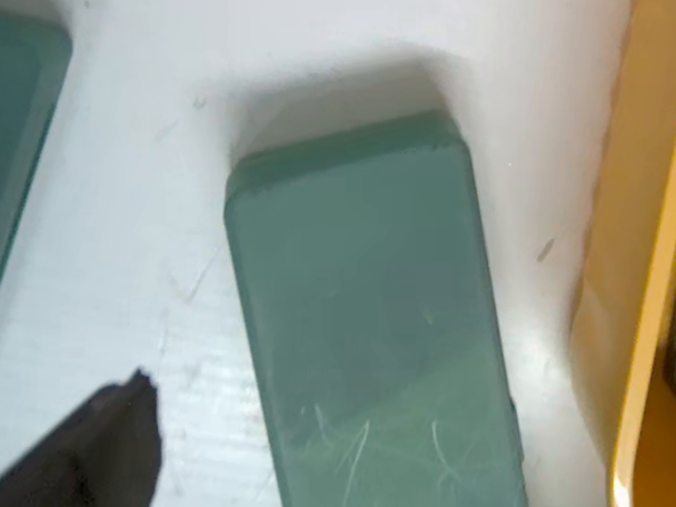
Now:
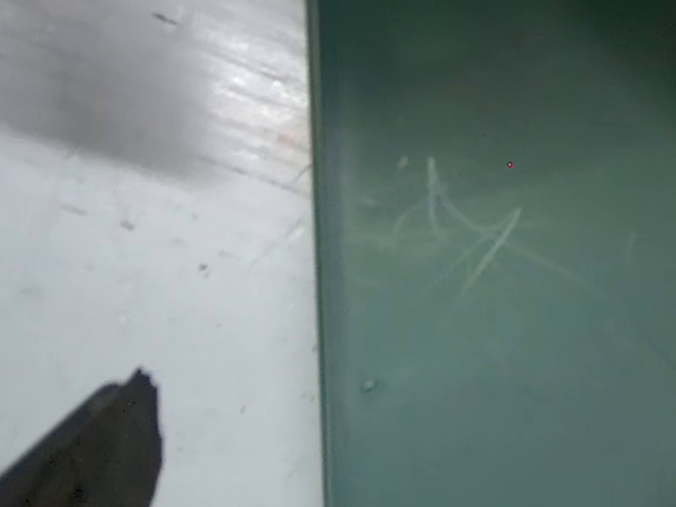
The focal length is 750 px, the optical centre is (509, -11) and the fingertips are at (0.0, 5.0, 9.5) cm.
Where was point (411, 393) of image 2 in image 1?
out of view
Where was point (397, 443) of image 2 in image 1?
out of view
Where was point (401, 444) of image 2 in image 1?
out of view
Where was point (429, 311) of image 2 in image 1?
[334, 500]
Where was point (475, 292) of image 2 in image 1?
[357, 475]
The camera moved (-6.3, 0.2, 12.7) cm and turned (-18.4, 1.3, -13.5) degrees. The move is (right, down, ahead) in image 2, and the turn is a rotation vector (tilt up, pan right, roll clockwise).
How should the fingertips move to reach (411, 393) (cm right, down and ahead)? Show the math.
In image 1: out of view, so can't triangulate
Estimated depth ≈ 11.6 cm
Right of the camera ≈ -1.5 cm
Down from the camera ≈ 5.9 cm
From the fingertips = (right, down, depth) − fingertips = (-1.5, 5.9, 11.6) − (0.0, 5.0, 9.5) = (-1.5, 0.9, 2.1) cm
Between the fingers? maybe
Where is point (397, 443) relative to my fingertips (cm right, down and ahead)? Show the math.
In image 1: out of view, so can't triangulate
Estimated depth ≈ 12.0 cm
Right of the camera ≈ -1.8 cm
Down from the camera ≈ 6.8 cm
From the fingertips = (right, down, depth) − fingertips = (-1.8, 6.8, 12.0) − (0.0, 5.0, 9.5) = (-1.8, 1.8, 2.5) cm
Between the fingers? no
